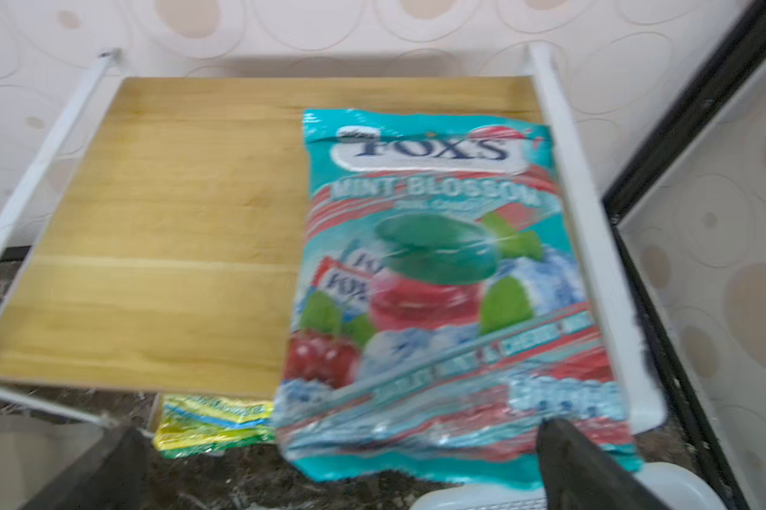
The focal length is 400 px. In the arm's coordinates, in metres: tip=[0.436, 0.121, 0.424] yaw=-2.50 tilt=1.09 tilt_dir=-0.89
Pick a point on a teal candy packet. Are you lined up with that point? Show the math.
Teal candy packet: pixel (439, 281)
Where the gripper would land if lowered straight down: (351, 469)
Error right in the picture: about 0.037 m
Error up in the picture: about 0.058 m
Picture right, in the arm's axes = (cos(yaw), sin(yaw)) = (cos(-2.50), sin(-2.50)) = (-0.801, -0.598)
Picture up, in the arm's axes = (-sin(yaw), cos(yaw)) = (0.598, -0.801)
Move = error right * picture right + error up * picture up = 0.037 * (-0.801, -0.598) + 0.058 * (0.598, -0.801) = (0.005, -0.069) m
Goal = tip + move = (0.436, 0.121) + (0.005, -0.069) = (0.441, 0.052) m
Distance to move = sqrt(0.005^2 + (-0.069)^2) = 0.069 m
Lined up (within 0.02 m)? 0.069 >= 0.02, so no
